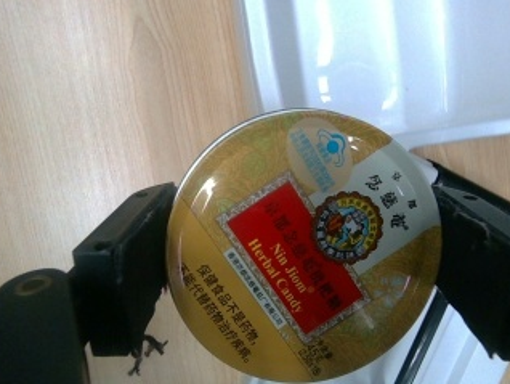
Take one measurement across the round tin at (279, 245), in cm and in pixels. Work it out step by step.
Actual size: about 6.6 cm
Edges: (169, 245), (440, 245)
Size in pixels = 440 - 169 = 271 px
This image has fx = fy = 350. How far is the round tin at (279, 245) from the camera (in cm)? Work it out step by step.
Distance from the camera = focal length * actual size / size in pixels = 350 * 6.6 / 271 = 8.5 cm
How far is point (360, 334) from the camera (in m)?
0.09
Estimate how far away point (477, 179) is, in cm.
27.9
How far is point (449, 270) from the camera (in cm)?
8.5
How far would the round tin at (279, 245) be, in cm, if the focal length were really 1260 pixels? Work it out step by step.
Distance from the camera = focal length * actual size / size in pixels = 1260 * 6.6 / 271 = 30.7 cm
